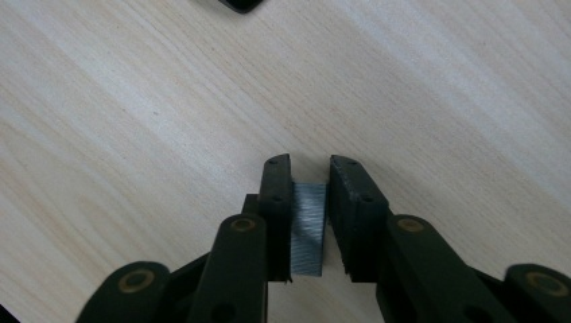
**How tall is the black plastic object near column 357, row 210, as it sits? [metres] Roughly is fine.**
It's 0.03 m tall.

